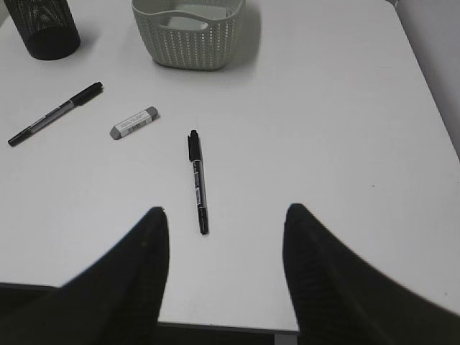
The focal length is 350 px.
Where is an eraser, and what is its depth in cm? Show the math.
Position in the image: (134, 122)
Edge pixels: (110, 136), (158, 110)
Size in pixels = √((158 - 110)² + (136 - 110)²) = 55 px
Actual size ≈ 6.8 cm
Distance from the camera = focal length × actual size / size in pixels = 350 × 6.8 / 55 = 43.3 cm
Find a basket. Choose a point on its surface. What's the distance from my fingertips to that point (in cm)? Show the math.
Where the fingertips would meet: at (228, 233), depth ≈ 12.1 cm
Basket: at (188, 43), depth ≈ 47.8 cm
Ahead = object depth - fingertip depth = 47.8 - 12.1 = 35.7 cm
Right of the fingertips ≈ -5.7 cm
Down from the fingertips ≈ -18.2 cm
Distance = √(ahead² + right² + down²) = √(35.7² + (-5.7)² + (-18.2)²) = 40.5 cm
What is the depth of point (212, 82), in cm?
51.1
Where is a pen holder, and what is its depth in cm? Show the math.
Position in the image: (43, 29)
Edge pixels: (19, 34), (71, 15)
Size in pixels = √((71 - 19)² + (34 - 15)²) = 55 px
Actual size ≈ 7.5 cm
Distance from the camera = focal length × actual size / size in pixels = 350 × 7.5 / 55 = 47.7 cm
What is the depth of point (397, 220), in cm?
38.0
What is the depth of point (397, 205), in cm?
39.2
